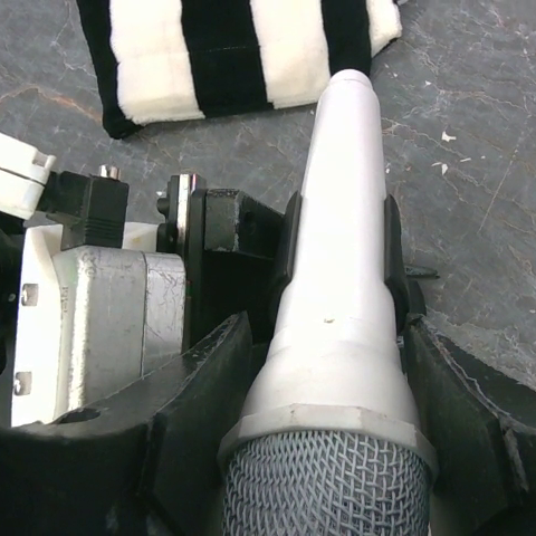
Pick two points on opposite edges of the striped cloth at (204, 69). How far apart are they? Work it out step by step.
Actual span ≈ 21.0 cm
Edge pixels: (95, 69), (369, 69)
Span in pixels = 369 - 95 = 274 px
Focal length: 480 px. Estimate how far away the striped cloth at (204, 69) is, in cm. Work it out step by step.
Distance from the camera = focal length × actual span / span in pixels = 480 × 21.0 / 274 = 36.8 cm
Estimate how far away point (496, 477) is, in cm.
6.5
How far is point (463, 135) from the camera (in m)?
0.365
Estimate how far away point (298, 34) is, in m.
0.352
